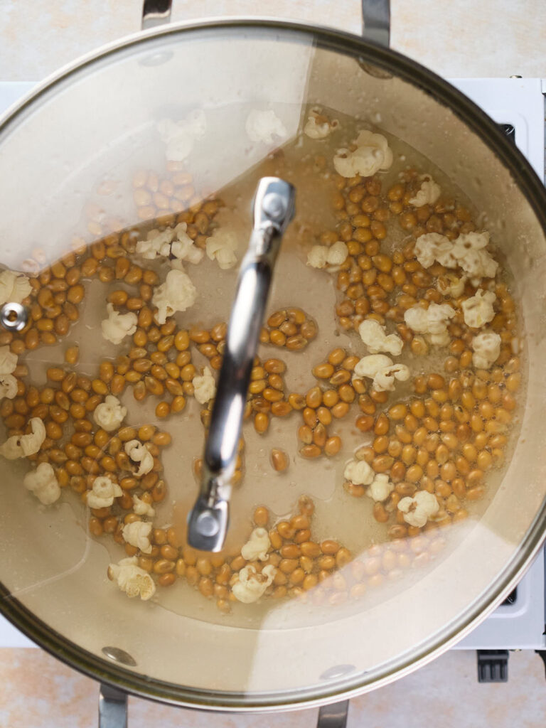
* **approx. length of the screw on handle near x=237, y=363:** 0.121 m
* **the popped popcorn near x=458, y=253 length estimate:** 0.036 m
